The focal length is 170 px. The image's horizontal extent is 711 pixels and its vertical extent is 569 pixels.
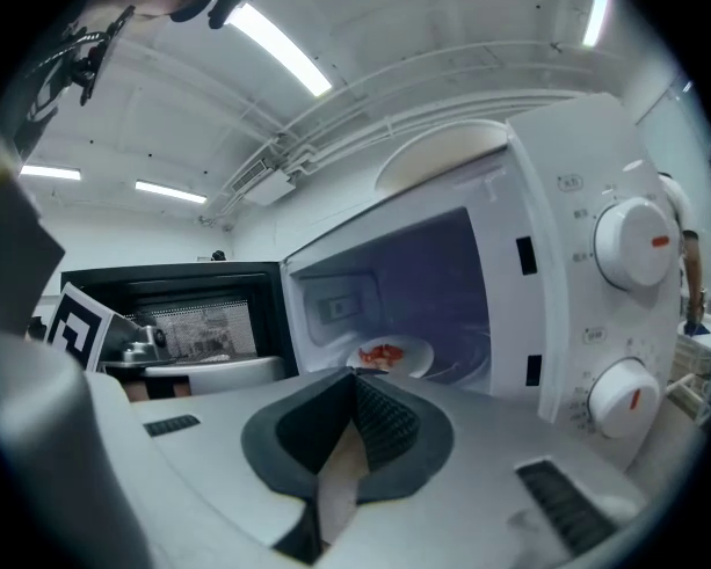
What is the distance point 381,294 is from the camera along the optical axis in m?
0.473

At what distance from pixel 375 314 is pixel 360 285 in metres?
0.089

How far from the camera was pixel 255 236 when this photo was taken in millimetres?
3349

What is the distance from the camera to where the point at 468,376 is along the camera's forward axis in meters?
0.177

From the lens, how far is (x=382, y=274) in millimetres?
462

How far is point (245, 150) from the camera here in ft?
6.735

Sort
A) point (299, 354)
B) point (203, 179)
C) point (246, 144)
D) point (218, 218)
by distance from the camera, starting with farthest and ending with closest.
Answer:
point (218, 218) > point (203, 179) > point (246, 144) > point (299, 354)

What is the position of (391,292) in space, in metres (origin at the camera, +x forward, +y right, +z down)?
(0.456, 0.095, 0.022)

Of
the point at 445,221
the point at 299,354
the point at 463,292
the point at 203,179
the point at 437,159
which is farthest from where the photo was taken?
the point at 203,179

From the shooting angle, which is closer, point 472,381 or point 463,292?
point 472,381

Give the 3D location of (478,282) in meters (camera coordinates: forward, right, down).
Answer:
(0.315, 0.250, -0.004)

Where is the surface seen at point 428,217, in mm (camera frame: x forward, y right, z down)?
(126, 57, -52)

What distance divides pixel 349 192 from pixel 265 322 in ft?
8.306

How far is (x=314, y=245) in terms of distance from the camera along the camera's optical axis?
0.228 metres

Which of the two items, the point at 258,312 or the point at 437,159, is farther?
the point at 258,312

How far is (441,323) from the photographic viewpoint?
0.377 metres

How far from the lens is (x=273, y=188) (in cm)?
249.2

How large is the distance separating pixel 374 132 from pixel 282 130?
44.29 inches

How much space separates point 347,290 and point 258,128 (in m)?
2.837

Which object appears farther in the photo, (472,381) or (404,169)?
(472,381)

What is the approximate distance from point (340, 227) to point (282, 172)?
2.773 metres

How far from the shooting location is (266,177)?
2.238 metres

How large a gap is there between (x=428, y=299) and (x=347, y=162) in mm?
2755
